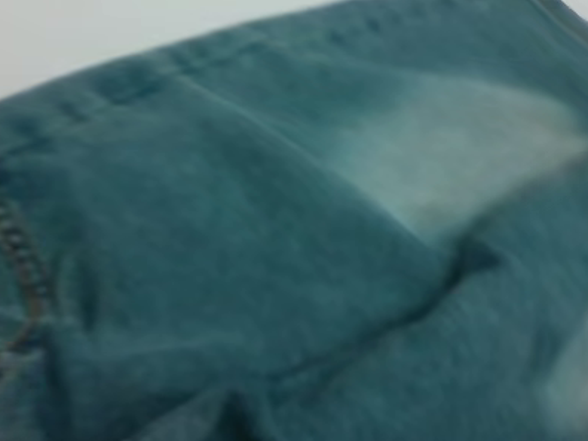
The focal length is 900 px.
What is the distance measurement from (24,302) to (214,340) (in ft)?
0.197

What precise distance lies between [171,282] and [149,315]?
0.055 feet

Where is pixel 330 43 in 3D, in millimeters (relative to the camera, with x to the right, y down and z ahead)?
(17, -85, 438)

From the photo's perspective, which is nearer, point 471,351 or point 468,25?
point 471,351

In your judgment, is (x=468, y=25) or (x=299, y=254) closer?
(x=299, y=254)

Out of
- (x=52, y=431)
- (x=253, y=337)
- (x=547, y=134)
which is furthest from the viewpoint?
(x=547, y=134)

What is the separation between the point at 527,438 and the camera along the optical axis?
30.5cm

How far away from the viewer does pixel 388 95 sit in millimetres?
426

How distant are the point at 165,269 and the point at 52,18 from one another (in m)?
0.139

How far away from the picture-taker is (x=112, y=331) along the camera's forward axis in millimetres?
277

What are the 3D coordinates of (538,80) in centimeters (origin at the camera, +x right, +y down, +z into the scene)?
(12.6, -7.2, 48.3)

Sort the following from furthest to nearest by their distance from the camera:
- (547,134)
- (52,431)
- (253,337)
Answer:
(547,134), (253,337), (52,431)

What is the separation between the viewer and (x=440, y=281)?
337mm

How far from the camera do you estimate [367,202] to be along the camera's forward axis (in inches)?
14.15

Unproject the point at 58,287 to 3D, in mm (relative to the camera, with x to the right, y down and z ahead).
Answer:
(-75, 21, 282)

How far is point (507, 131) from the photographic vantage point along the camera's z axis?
17.38 inches

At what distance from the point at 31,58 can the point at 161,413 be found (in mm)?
173

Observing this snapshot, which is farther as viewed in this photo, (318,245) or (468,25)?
(468,25)

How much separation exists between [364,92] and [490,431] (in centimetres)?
17.8

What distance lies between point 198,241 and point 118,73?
8.7cm

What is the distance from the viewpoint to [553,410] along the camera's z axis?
1.042ft

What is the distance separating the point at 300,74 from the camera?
410 mm

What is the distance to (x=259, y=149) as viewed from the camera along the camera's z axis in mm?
362
